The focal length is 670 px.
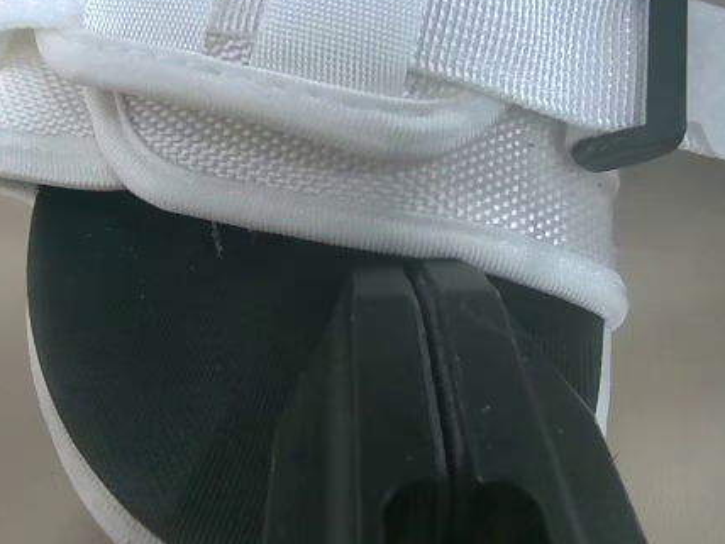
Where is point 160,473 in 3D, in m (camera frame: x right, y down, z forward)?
(-0.026, 0.026, 0.088)

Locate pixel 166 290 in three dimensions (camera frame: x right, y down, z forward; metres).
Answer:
(-0.029, 0.003, 0.098)

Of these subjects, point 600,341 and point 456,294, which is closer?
point 456,294

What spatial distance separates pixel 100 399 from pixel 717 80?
11.0 centimetres

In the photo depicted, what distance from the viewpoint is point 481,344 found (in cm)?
6.6

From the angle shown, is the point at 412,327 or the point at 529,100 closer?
the point at 412,327

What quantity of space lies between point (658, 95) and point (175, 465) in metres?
0.087

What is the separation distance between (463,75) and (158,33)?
4.2 cm

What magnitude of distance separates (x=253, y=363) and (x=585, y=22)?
71 mm

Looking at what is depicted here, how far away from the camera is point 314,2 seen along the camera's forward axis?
0.086m

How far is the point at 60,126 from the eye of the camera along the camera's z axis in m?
0.100

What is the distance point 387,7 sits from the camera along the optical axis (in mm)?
87

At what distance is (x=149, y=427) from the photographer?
9.0 cm

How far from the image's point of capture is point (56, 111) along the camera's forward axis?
0.101 m

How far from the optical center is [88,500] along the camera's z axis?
0.299 feet

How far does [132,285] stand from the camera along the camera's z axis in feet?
0.323

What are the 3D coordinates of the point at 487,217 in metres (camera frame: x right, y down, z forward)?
(0.018, -0.008, 0.095)

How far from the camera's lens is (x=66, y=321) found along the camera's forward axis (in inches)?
3.79

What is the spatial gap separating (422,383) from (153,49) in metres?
0.059

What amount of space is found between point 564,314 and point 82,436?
0.236ft

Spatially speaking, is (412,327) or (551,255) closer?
(412,327)
